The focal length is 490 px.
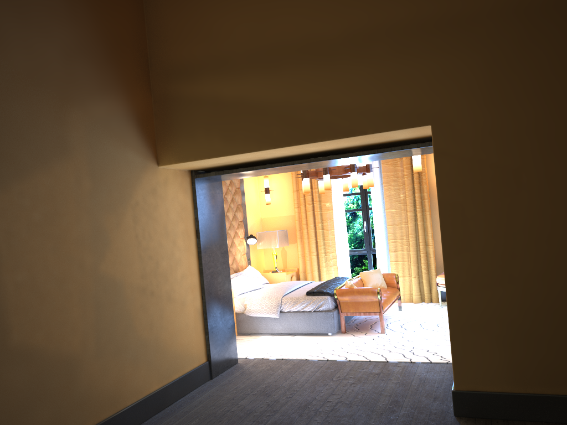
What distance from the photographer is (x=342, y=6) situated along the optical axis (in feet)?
12.9

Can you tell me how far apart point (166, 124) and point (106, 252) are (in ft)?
4.50

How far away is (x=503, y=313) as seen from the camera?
3553mm

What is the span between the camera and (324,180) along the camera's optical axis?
257 inches

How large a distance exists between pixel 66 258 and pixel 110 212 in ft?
1.94

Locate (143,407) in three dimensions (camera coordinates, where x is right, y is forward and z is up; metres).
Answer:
(-1.18, 4.13, -1.56)

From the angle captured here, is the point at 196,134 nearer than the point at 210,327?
Yes

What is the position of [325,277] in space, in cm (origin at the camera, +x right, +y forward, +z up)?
(75, 886, -99)

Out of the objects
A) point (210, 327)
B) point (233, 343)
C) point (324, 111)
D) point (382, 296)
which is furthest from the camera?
point (382, 296)

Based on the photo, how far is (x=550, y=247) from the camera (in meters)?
3.43

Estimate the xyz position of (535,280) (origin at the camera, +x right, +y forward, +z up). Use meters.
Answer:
(1.78, 3.47, -0.41)

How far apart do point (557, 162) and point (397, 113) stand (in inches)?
46.0

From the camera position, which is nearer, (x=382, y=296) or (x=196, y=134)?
(x=196, y=134)

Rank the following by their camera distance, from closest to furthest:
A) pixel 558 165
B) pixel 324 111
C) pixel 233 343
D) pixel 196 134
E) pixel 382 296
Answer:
pixel 558 165, pixel 324 111, pixel 196 134, pixel 233 343, pixel 382 296

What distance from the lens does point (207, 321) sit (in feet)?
16.9

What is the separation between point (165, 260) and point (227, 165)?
1.16 metres

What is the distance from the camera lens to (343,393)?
4396 millimetres

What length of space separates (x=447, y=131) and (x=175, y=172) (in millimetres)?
2613

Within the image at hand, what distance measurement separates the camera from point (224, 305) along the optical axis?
216 inches

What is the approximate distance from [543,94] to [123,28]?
3.44m

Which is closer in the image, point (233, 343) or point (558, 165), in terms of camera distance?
point (558, 165)

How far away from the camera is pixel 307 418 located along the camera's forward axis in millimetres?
3903

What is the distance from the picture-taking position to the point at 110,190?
401 cm
